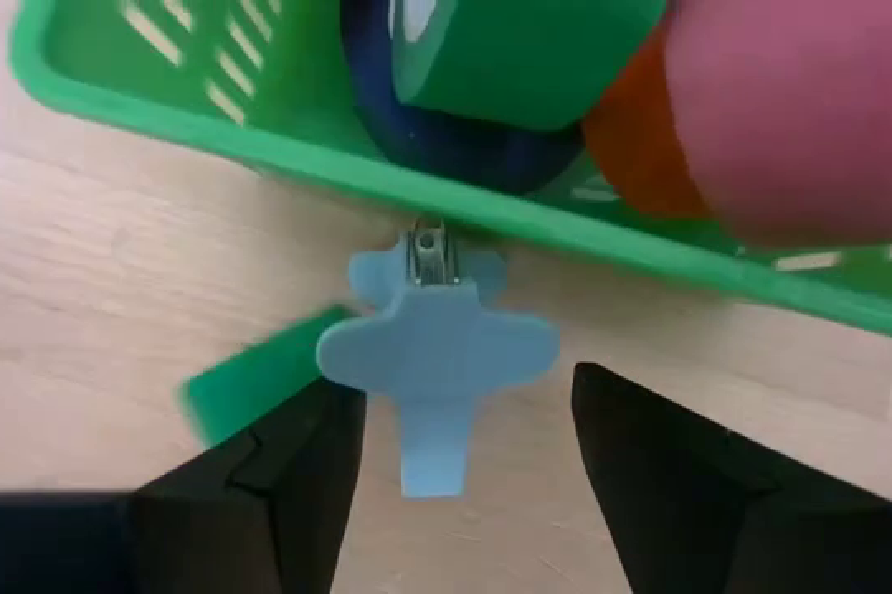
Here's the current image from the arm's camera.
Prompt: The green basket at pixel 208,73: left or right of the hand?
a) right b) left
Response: b) left

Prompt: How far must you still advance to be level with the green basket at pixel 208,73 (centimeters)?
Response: 1.7 centimeters

